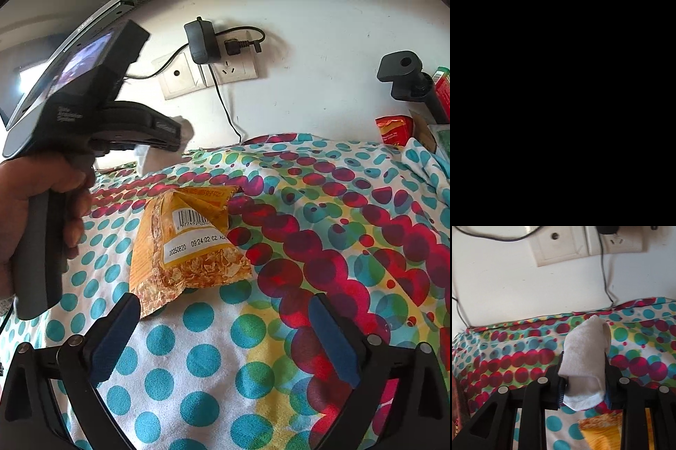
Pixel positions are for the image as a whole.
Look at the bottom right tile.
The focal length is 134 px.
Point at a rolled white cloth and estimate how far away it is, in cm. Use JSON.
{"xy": [586, 356], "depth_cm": 9.0}
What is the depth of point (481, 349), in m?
0.244
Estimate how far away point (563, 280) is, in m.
0.222
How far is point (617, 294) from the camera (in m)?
0.248
